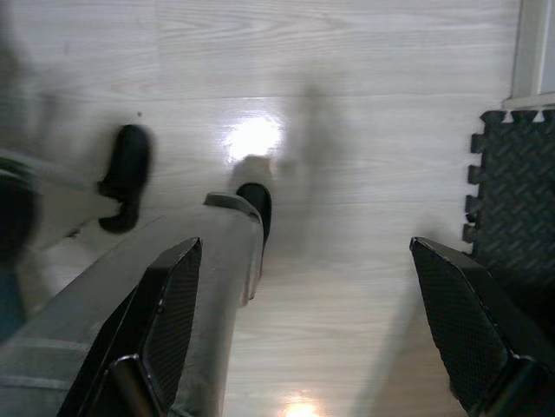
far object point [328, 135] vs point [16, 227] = Point [328, 135]
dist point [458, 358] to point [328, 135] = 52.7 cm
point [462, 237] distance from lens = 61.8 cm
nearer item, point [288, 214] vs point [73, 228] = Point [73, 228]
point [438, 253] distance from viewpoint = 9.6 cm
